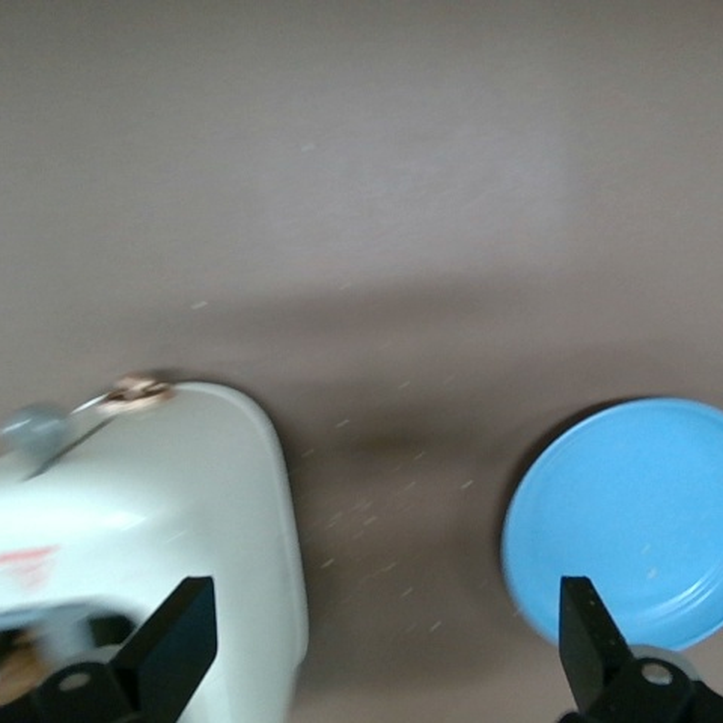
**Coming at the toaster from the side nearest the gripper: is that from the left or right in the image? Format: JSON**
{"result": "right"}

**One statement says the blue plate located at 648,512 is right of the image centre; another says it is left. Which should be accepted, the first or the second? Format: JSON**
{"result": "the first"}

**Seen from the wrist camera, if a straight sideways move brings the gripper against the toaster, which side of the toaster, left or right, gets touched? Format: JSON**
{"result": "right"}

